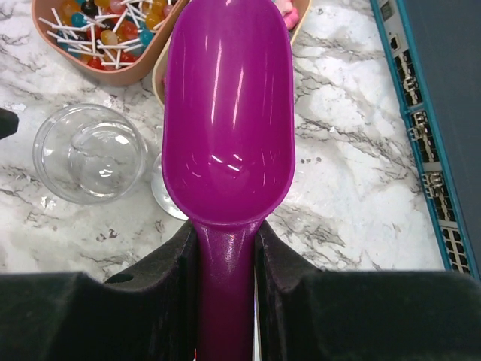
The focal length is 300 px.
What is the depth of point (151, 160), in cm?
30.1
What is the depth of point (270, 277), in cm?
7.2
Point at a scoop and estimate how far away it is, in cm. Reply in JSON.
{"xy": [228, 150], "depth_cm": 14.3}
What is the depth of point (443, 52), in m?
0.304
